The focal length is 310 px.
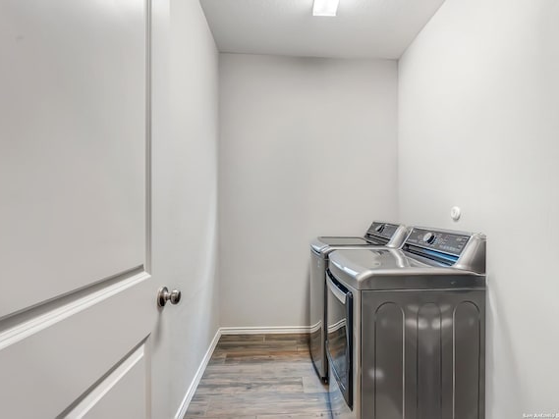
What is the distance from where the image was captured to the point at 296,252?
9.01 feet

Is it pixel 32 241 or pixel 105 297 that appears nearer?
pixel 32 241

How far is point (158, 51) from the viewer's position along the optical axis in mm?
878

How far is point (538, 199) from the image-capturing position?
3.61 feet

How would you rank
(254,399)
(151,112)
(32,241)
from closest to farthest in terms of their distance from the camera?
(32,241), (151,112), (254,399)

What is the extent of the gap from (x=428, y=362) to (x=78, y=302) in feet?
4.45

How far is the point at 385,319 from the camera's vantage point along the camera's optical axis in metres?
1.30

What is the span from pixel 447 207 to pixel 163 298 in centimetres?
164

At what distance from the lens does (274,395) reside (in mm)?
1864

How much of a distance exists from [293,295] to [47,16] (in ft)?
8.37

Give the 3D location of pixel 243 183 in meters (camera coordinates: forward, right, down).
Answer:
(2.73, -0.32, -0.23)

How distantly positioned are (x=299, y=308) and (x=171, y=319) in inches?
56.7

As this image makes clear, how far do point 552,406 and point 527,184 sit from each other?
80 centimetres

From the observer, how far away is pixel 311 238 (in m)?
2.74

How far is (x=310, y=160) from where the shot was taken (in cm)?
273

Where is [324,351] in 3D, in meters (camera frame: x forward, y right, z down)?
(1.95, 0.29, 0.91)

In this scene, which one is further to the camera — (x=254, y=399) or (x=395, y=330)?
(x=254, y=399)

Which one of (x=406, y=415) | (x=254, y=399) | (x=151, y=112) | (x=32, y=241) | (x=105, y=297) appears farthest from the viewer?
(x=254, y=399)

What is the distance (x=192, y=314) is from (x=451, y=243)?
154cm

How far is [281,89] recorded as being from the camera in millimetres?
2720

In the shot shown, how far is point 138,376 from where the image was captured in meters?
0.74

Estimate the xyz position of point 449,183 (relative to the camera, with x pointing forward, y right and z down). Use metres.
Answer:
(1.78, 1.01, -0.15)

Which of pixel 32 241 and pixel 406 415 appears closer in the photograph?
pixel 32 241
